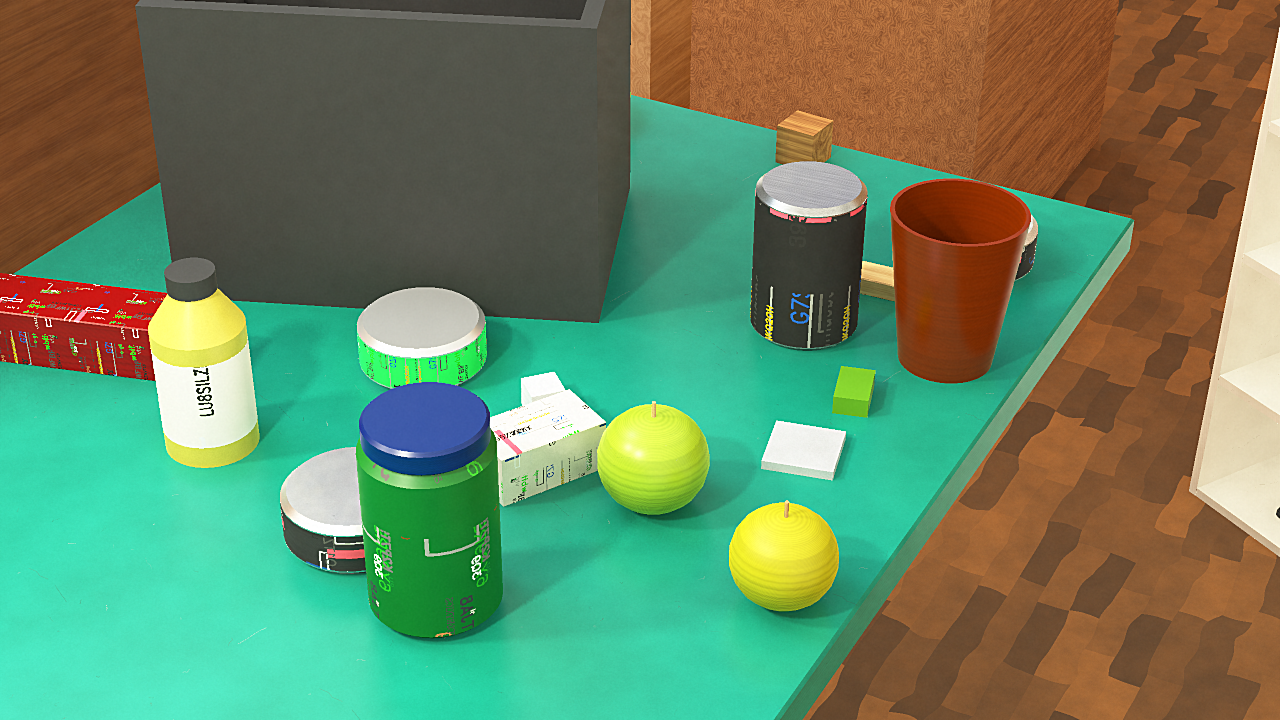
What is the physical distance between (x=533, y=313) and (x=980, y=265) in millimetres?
315

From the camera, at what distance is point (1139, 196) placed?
341.4cm

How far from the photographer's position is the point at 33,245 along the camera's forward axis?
169.8 centimetres

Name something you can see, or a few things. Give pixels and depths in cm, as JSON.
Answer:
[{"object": "bottle", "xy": [202, 369], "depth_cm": 119.7}]

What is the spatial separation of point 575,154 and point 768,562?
1.141ft

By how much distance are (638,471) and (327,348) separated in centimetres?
29.3

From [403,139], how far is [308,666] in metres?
0.39

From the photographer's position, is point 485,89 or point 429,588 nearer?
point 429,588

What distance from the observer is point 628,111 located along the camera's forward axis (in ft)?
4.91

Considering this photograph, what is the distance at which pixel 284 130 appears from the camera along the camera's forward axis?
1323 millimetres

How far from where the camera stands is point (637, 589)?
1.14 m

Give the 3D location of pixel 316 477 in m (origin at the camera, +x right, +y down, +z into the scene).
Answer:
(-0.190, 0.069, 1.170)

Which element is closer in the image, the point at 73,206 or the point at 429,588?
the point at 429,588

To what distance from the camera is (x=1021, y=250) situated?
50.29 inches

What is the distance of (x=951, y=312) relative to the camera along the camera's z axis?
1.28 metres

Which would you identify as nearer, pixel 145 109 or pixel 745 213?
pixel 745 213

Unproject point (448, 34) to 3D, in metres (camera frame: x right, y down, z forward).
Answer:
(-0.122, -0.208, 1.272)

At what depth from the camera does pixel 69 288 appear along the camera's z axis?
52.59 inches
